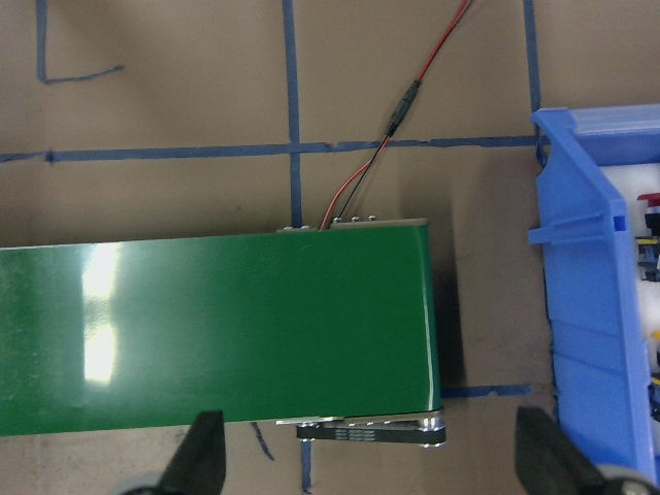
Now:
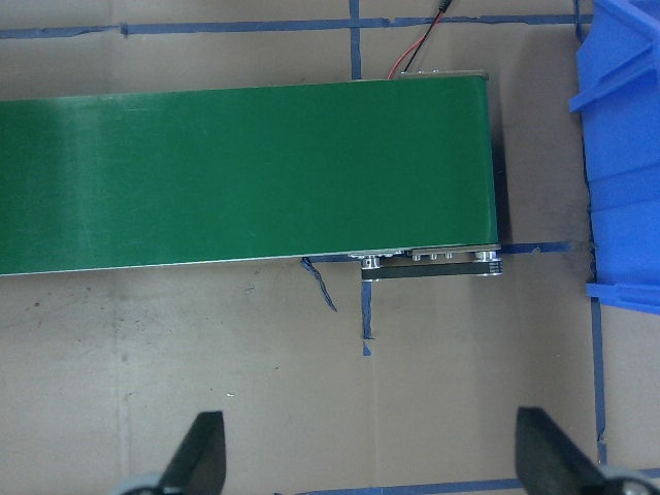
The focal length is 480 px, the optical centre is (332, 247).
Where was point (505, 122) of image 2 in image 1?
[459, 253]
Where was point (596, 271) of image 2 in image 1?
[559, 418]
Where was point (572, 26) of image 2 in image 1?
[533, 148]
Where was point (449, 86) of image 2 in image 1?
[385, 237]
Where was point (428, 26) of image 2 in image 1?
[374, 150]
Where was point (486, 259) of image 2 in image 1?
[428, 427]
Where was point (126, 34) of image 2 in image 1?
[52, 162]
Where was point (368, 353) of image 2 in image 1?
out of view
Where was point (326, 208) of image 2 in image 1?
[250, 373]
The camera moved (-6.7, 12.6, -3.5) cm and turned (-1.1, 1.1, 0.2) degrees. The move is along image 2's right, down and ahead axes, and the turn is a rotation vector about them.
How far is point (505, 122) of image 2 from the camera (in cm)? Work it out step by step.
In image 1: (459, 253)
Lens distortion: small
With the camera's turn undone = (459, 253) rotated by (1.1, -1.1, -0.2) degrees = (449, 243)
Parallax in y = 243 - 122 = 121 px
Pixels from centre = 243 - 247 = -4 px
Depth = (focal length × move down - pixels from centre × move ahead) / parallax = (480 × 12.6 - (-4) × (-3.5)) / 121 = (6048 - 14) / 121 = 6034 / 121 = 49.9 cm
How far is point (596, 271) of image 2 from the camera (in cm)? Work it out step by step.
In image 1: (559, 418)
Lens distortion: small
With the camera's turn undone = (559, 418) rotated by (1.1, -1.1, -0.2) degrees = (547, 405)
Parallax in y = 405 - 271 = 134 px
Pixels from centre = 405 - 247 = 158 px
Depth = (focal length × move down - pixels from centre × move ahead) / parallax = (480 × 12.6 - 158 × (-3.5)) / 134 = (6048 - (-553)) / 134 = 6601 / 134 = 49.3 cm
